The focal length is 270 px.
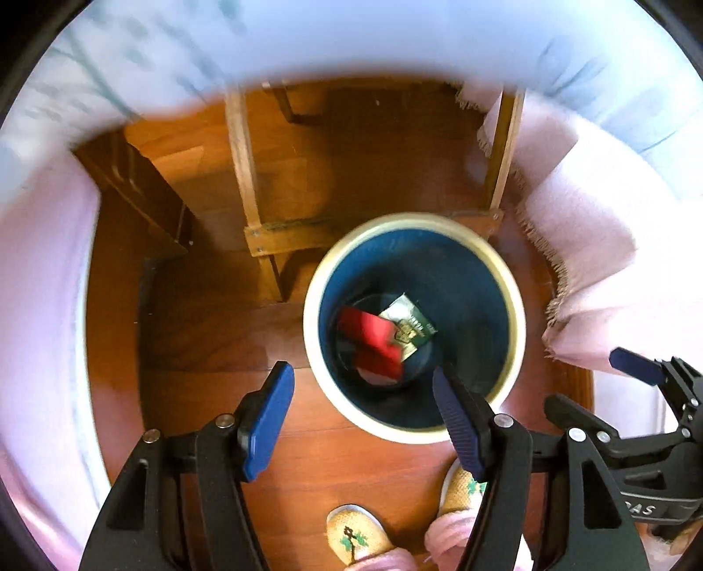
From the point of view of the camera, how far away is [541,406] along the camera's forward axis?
501 mm

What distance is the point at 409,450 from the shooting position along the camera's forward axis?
46.0 centimetres

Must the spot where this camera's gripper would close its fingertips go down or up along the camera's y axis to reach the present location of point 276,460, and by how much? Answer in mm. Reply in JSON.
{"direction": "down", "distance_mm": 274}

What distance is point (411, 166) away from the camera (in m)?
0.638

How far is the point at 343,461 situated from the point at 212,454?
46.6 centimetres

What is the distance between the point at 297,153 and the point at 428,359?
1.904 ft

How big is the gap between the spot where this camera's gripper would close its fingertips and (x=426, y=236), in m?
0.227

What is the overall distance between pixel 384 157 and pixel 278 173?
275mm

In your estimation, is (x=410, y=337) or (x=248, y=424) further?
(x=410, y=337)

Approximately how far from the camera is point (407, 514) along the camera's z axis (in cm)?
42.9

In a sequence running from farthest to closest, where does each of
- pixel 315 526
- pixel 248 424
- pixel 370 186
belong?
pixel 370 186 → pixel 315 526 → pixel 248 424

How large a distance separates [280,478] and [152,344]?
15.00 inches

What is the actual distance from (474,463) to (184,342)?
21.74 inches

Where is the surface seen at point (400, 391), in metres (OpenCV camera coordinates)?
(0.067, 0.153, 0.422)

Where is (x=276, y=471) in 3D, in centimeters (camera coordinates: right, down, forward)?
(-15.8, 33.1, 42.3)

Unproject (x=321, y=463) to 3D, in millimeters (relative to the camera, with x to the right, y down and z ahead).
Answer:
(-71, 311, 437)

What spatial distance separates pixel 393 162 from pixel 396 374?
1.707 feet

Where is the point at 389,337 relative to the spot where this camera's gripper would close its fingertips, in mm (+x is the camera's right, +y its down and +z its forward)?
(51, 30, 311)

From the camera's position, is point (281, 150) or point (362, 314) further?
point (281, 150)

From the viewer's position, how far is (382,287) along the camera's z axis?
0.445 m

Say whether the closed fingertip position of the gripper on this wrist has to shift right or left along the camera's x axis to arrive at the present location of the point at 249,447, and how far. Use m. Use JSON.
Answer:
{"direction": "left", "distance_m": 0.033}

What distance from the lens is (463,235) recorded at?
29.5 centimetres

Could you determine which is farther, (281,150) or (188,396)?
(281,150)

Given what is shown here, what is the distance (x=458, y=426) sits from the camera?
0.084m

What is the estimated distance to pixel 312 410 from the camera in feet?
1.493

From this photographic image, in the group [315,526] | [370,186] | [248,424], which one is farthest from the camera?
[370,186]

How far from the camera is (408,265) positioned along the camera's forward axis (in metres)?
0.386
